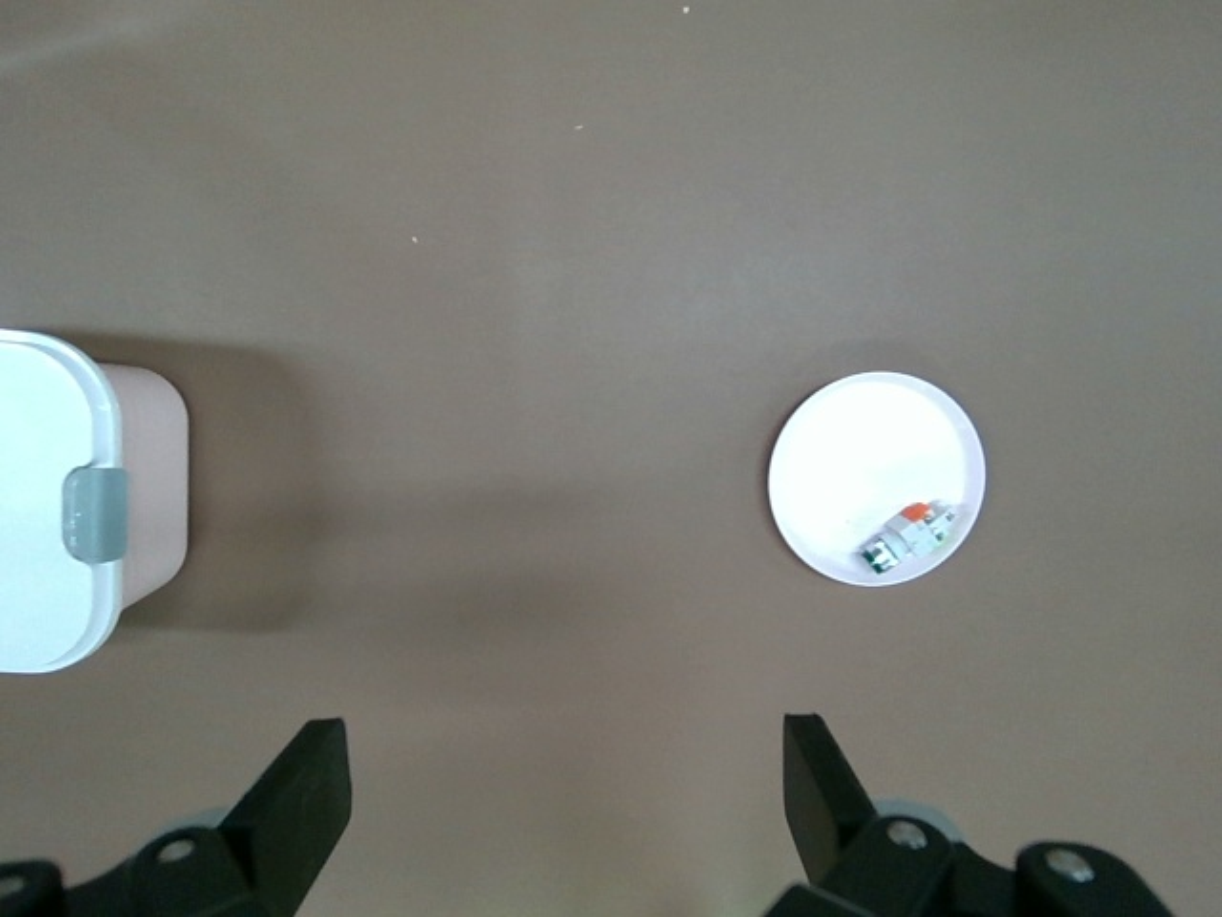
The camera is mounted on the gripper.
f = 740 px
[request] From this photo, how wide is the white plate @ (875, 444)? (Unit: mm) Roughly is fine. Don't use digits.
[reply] one hundred eighty-six millimetres
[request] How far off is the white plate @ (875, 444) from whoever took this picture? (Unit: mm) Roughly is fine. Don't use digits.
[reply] six hundred forty-one millimetres
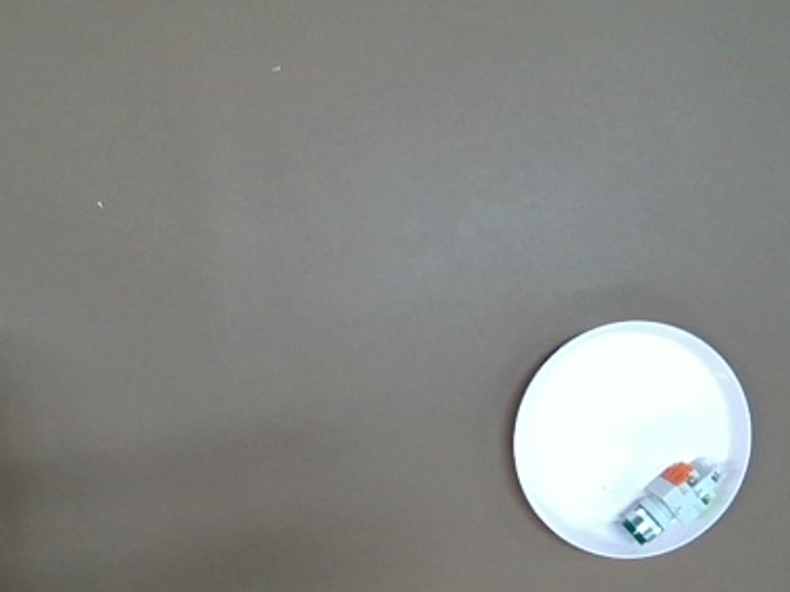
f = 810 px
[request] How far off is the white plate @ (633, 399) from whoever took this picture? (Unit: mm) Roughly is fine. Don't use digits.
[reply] six hundred twenty-nine millimetres
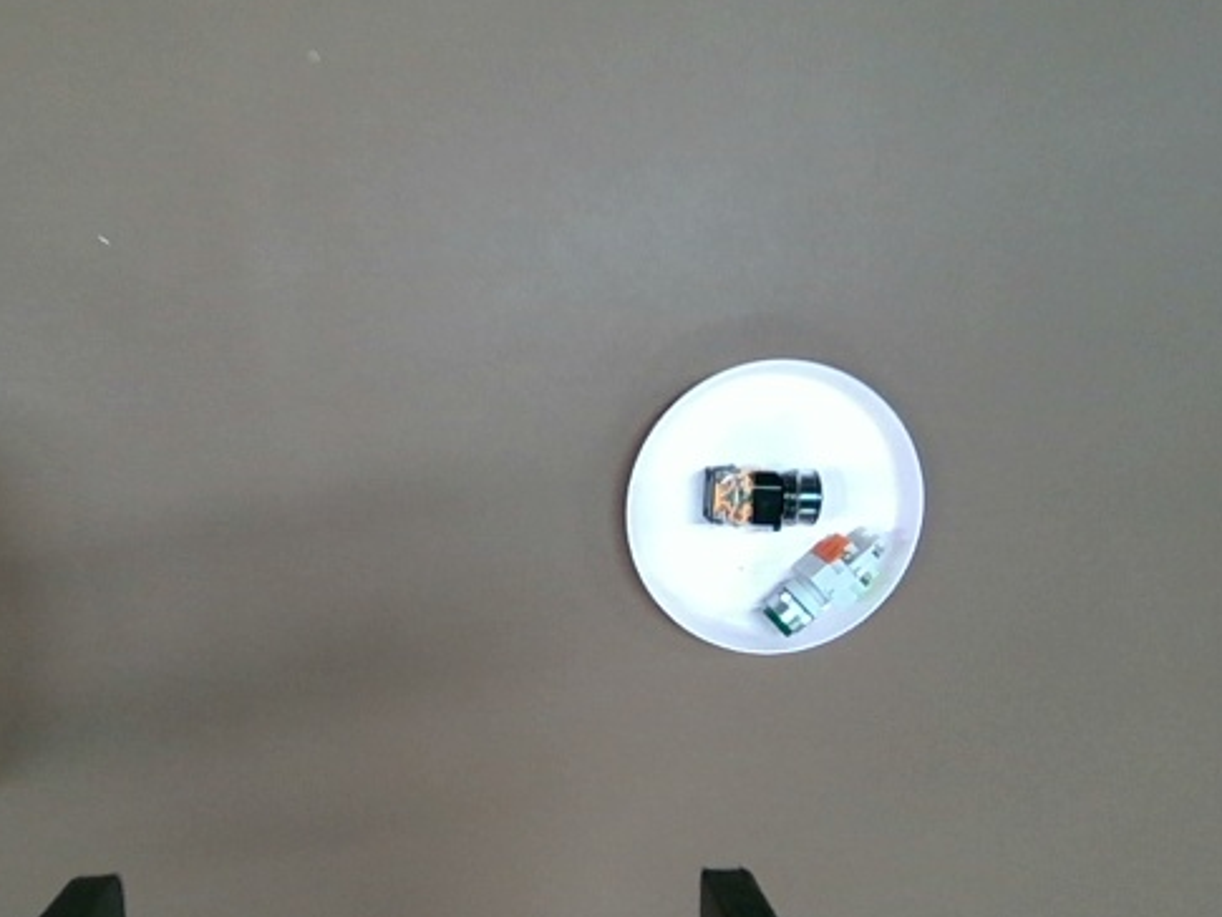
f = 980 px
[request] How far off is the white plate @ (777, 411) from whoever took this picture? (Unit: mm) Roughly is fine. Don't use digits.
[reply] six hundred nine millimetres
